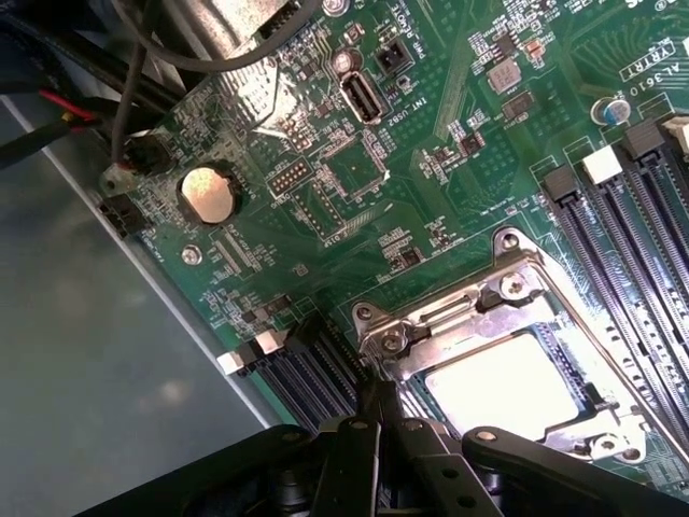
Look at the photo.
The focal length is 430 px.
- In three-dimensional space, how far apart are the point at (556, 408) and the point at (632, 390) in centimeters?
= 2.6
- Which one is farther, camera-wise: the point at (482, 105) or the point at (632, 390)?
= point at (632, 390)
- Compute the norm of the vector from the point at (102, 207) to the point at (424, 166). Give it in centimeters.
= 11.7
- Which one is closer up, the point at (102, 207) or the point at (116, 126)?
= point at (116, 126)
